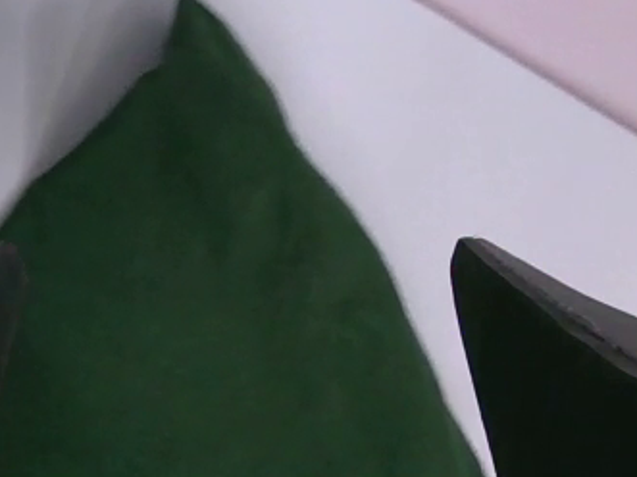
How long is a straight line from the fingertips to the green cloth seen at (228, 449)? Around 103 millimeters
